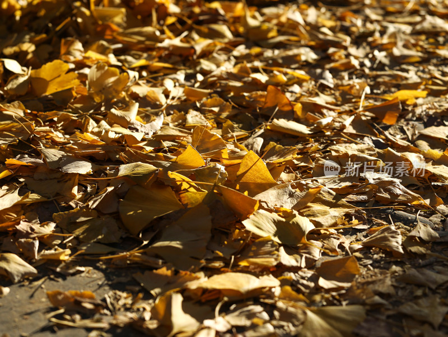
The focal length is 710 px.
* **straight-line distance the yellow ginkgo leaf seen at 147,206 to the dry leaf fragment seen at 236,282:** 11 cm
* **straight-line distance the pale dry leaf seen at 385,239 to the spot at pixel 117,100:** 34 cm
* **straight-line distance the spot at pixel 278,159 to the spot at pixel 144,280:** 19 cm
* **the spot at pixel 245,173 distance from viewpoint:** 62 cm
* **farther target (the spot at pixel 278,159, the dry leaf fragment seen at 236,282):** The spot at pixel 278,159
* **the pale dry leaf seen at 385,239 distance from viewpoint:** 57 cm
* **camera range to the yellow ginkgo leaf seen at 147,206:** 59 cm
